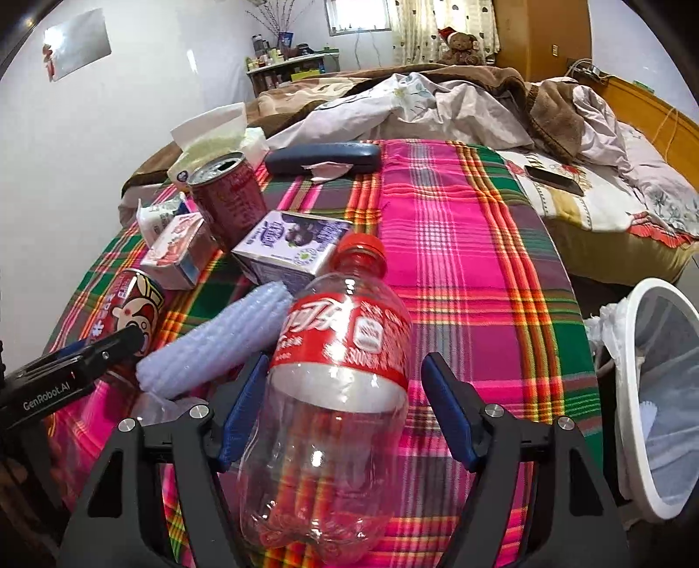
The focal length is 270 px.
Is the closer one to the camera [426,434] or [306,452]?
[306,452]

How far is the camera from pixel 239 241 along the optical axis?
7.41 inches

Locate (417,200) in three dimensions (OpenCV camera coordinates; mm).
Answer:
(70, -84, 235)

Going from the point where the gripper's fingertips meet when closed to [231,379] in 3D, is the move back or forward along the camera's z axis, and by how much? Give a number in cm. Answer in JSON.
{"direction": "forward", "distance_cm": 2.0}

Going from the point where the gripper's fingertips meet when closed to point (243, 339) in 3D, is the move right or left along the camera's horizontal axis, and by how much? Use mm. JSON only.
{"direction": "left", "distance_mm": 56}

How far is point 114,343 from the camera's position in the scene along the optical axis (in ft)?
0.394

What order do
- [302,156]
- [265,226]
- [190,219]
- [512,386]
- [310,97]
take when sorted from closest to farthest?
[512,386]
[265,226]
[190,219]
[302,156]
[310,97]

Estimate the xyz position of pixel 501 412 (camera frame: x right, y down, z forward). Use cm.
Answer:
(5.1, 3.9, 6.9)

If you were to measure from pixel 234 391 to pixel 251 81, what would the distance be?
256.1 cm

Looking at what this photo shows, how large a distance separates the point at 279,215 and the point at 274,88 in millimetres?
2382

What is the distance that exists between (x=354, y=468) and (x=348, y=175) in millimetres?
279

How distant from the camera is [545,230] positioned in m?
0.193

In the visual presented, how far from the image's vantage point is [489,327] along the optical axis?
5.77 inches

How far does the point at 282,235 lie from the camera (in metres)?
0.174

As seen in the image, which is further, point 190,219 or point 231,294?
point 190,219

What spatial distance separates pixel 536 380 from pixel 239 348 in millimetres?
171

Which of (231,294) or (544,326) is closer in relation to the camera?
(544,326)

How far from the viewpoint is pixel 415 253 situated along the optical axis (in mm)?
193

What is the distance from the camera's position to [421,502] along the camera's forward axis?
93mm

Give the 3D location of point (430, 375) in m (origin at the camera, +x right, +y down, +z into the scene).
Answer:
(0.035, 0.034, 0.100)

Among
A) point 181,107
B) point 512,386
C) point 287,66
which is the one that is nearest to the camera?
point 512,386

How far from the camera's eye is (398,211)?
22.6 centimetres

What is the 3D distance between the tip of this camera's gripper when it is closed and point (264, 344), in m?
0.049

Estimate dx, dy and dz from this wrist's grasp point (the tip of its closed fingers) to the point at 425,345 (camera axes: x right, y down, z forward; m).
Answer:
(0.046, -0.006, 0.018)

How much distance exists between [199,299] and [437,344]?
7.03 inches

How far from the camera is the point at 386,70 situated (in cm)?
102.3

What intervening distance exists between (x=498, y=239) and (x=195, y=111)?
1920 mm
